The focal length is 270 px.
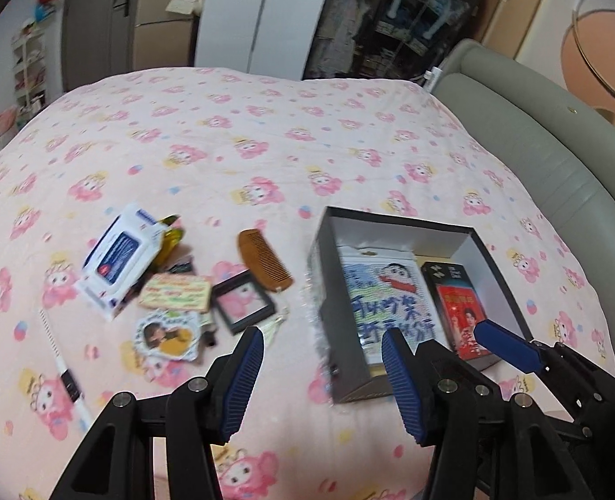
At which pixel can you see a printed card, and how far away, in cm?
[176,292], 32.6 cm

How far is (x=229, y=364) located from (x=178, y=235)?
32.5cm

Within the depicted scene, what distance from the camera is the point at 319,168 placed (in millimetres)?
602

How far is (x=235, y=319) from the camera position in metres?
0.33

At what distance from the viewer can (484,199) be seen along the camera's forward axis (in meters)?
0.61

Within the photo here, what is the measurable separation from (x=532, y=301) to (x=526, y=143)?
0.68 meters

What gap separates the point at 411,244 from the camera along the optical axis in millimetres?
445

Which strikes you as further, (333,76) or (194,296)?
(333,76)

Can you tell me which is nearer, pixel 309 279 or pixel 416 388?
pixel 416 388

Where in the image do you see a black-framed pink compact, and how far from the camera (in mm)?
[242, 303], 351 mm

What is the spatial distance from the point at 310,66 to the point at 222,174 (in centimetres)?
164.1

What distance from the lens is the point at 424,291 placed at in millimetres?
387

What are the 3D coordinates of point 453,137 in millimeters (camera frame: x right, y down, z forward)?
(540, -432, 845)

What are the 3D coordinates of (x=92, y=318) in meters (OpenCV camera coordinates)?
(-0.289, 0.086, 0.267)

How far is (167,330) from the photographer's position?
0.961 feet

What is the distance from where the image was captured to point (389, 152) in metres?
0.73

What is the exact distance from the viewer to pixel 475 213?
1.887 ft

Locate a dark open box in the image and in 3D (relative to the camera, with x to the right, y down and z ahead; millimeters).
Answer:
[322,259], at (20, 12, 362)

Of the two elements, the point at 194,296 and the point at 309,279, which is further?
the point at 309,279

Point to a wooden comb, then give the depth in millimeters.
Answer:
(264, 261), 396 millimeters

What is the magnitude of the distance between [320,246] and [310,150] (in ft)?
1.20

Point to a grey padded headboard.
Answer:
(542, 153)

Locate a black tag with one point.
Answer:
(70, 384)
